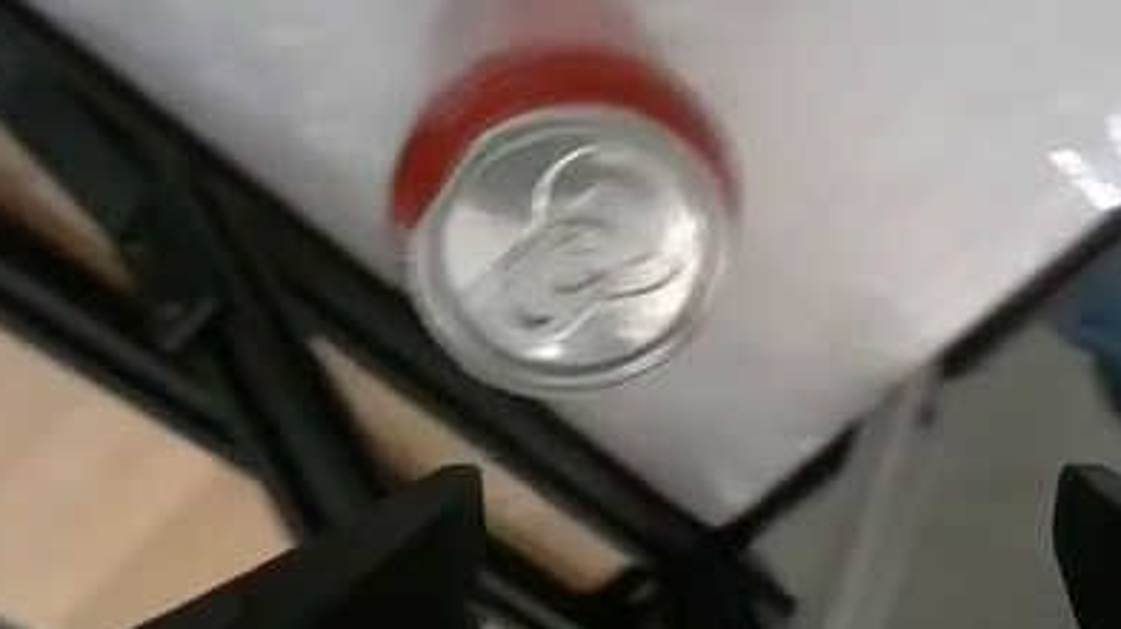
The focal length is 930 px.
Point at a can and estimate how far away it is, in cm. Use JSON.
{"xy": [564, 190], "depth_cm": 14.9}
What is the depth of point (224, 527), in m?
0.316
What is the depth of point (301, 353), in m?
0.221
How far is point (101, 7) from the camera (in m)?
0.235
